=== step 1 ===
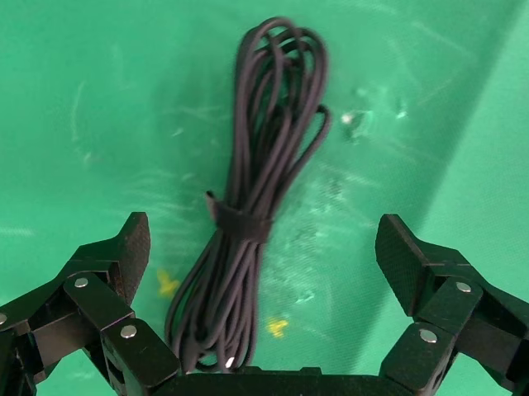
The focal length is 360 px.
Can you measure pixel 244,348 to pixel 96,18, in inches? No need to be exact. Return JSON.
{"result_in": 7}
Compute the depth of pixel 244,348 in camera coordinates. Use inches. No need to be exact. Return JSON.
{"result_in": 7}
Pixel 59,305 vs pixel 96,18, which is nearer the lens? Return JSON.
{"result": "pixel 59,305"}
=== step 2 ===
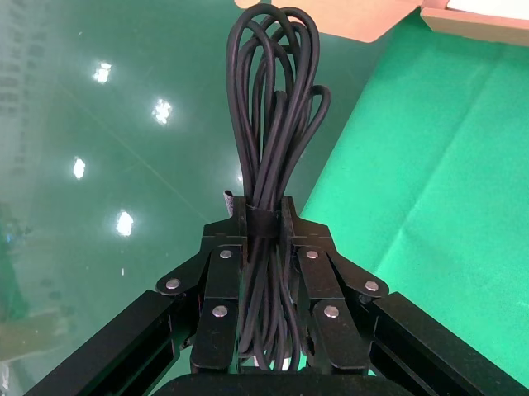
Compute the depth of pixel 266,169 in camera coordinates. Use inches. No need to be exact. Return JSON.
{"result_in": 6}
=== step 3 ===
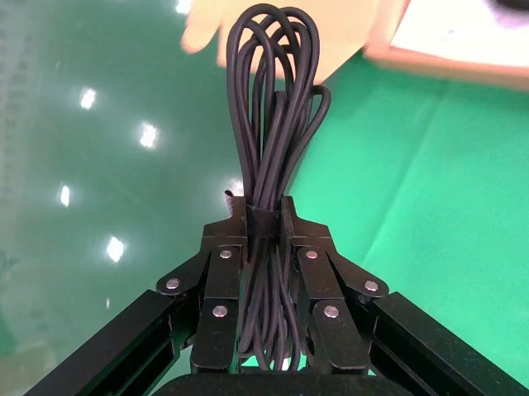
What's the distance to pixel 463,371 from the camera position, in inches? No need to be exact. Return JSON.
{"result_in": 3}
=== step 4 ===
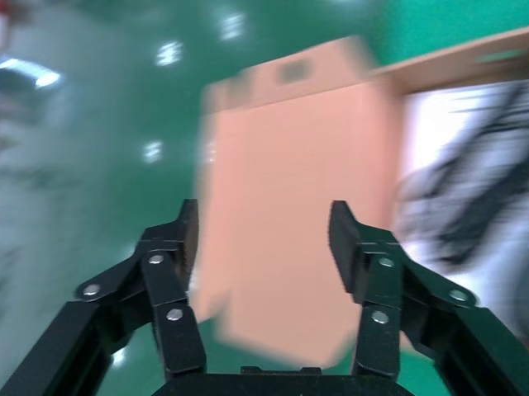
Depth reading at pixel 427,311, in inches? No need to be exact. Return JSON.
{"result_in": 4}
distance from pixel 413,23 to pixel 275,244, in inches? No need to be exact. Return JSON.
{"result_in": 10}
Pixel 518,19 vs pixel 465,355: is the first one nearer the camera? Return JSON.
{"result": false}
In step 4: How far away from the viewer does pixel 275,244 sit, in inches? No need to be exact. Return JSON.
{"result_in": 16}
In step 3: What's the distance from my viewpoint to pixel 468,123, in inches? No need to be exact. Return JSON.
{"result_in": 12}
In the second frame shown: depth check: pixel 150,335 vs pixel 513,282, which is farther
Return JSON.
{"result": "pixel 513,282"}
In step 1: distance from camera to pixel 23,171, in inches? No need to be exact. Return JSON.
{"result_in": 7}
